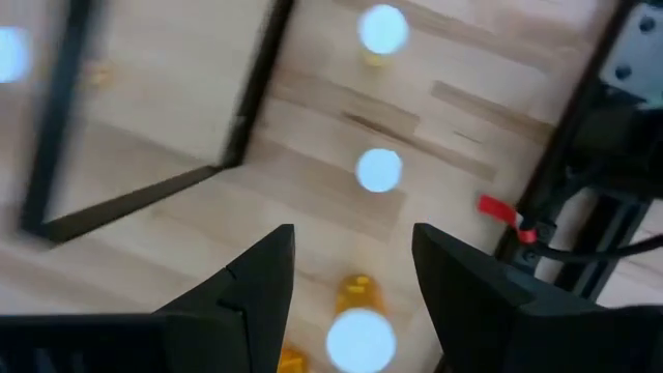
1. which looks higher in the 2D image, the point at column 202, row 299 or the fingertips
The fingertips are higher in the 2D image.
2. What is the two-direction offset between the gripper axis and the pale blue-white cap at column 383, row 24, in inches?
Move 0.8 inches to the right and 2.9 inches up.
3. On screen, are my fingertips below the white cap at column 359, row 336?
No.
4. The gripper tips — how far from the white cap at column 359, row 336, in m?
The white cap at column 359, row 336 is 0.138 metres away.
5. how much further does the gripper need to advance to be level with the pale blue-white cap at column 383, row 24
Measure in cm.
Around 11.0 centimetres forward.
